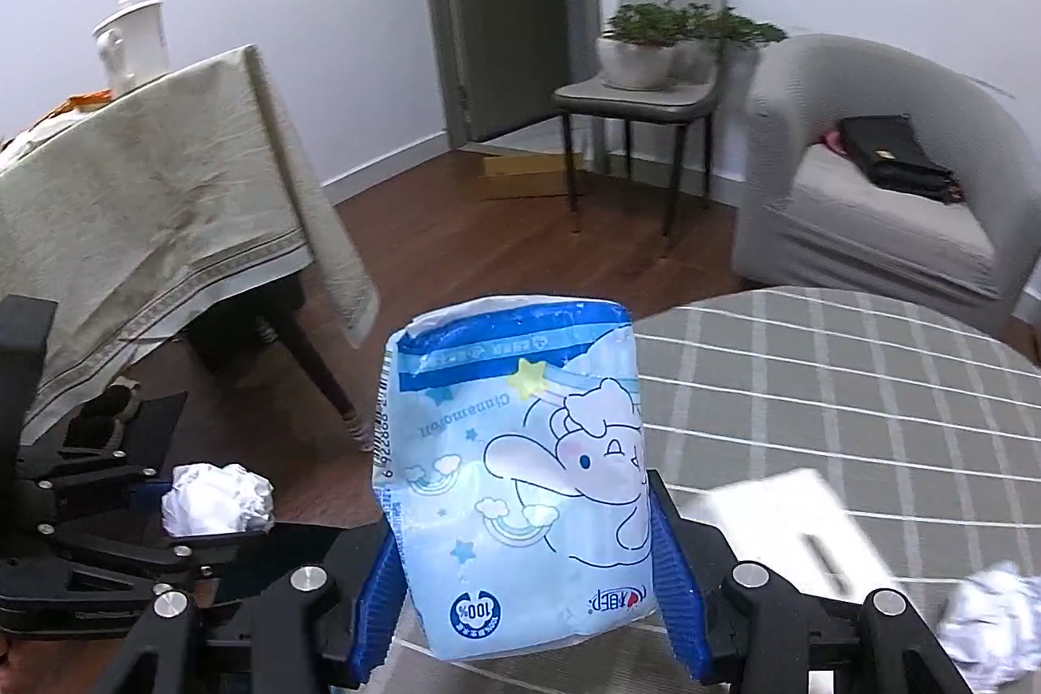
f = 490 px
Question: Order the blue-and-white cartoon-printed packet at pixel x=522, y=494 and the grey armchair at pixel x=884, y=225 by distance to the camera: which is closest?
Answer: The blue-and-white cartoon-printed packet at pixel x=522, y=494 and the grey armchair at pixel x=884, y=225 differ in depth, and the closer of them is the blue-and-white cartoon-printed packet.

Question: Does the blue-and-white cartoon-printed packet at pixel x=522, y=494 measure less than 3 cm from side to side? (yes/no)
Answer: No.

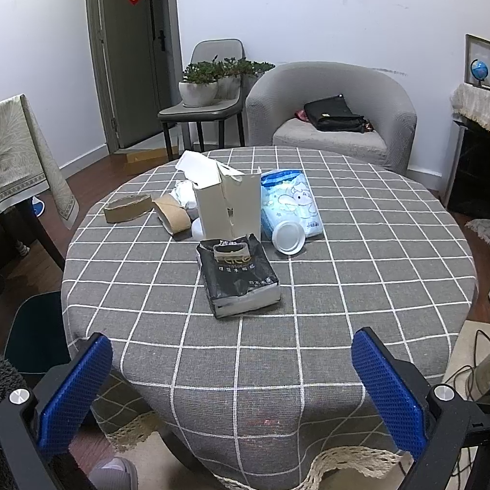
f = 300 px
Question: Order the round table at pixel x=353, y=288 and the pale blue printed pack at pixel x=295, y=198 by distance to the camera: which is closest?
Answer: The round table at pixel x=353, y=288 and the pale blue printed pack at pixel x=295, y=198 differ in depth, and the closer of them is the round table.

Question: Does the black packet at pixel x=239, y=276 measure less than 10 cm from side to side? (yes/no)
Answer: Yes.

